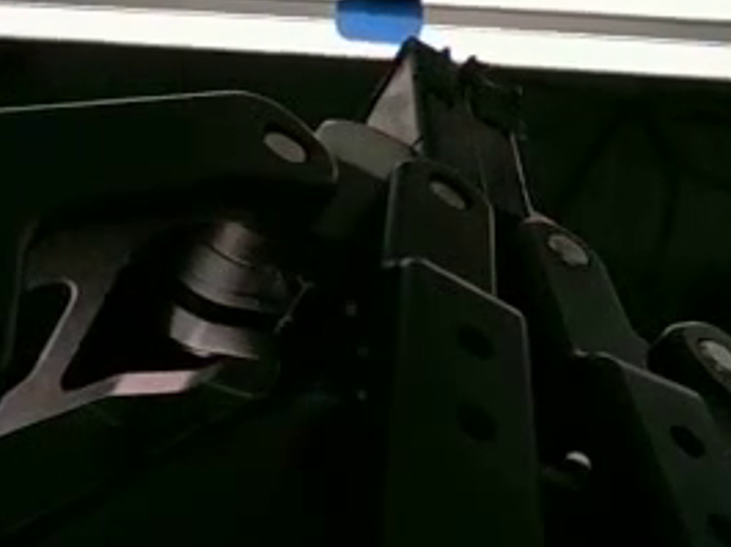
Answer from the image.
depth of the surface at column 267, row 17: 0.373 meters
deeper of the surface at column 707, row 215 and the surface at column 122, row 119: The surface at column 707, row 215
more distant: the surface at column 127, row 182 or the surface at column 649, row 111: The surface at column 649, row 111
depth at the surface at column 380, row 248: 0.108 meters
depth at the surface at column 366, row 185: 0.125 meters
est. distance the surface at column 267, row 17 to the surface at column 380, row 248: 0.281 meters
